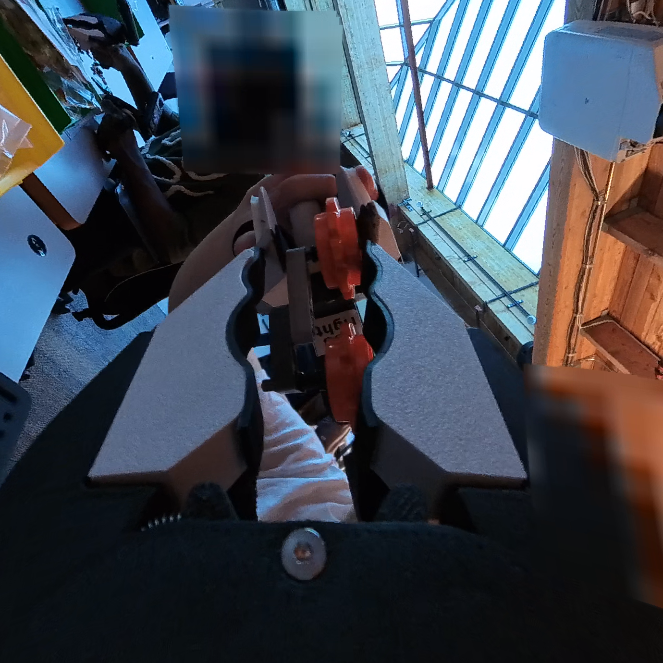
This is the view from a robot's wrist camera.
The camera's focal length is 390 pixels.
Give me the range from the camera to pixel (357,394). [centimetres] Tell me briefly.
15.0 cm.

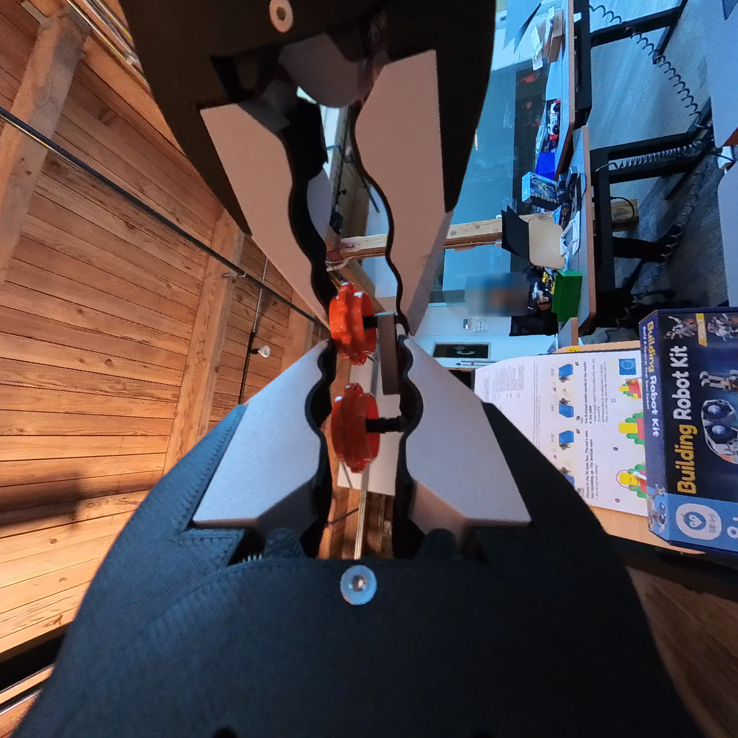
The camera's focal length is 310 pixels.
Give me the range from the camera to pixel (534,533). [centimetres] Tell me briefly.
6.1 cm.

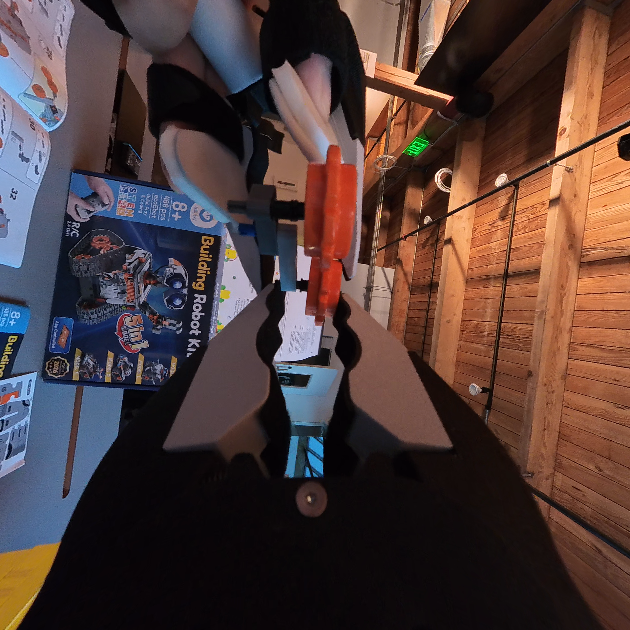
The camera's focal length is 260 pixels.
Give me the range from the camera to pixel (325,251). [centimetres] Tell me briefly.
9.8 cm.

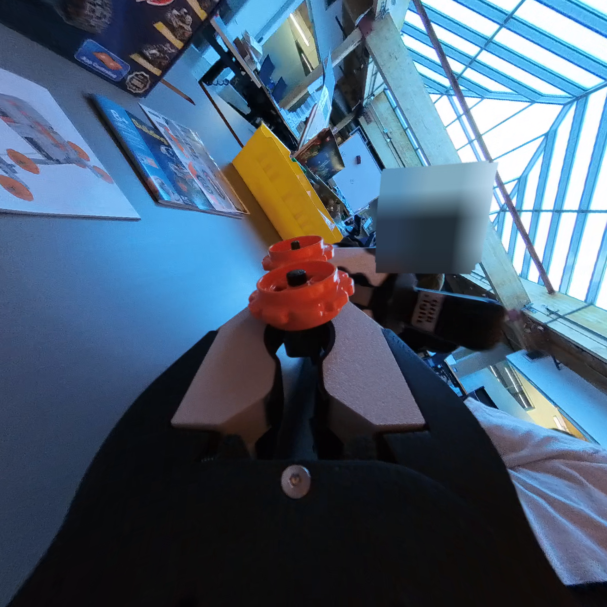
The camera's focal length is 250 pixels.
Give me the range from the camera to pixel (171,593). [centimetres] Tell me briefly.
3.8 cm.

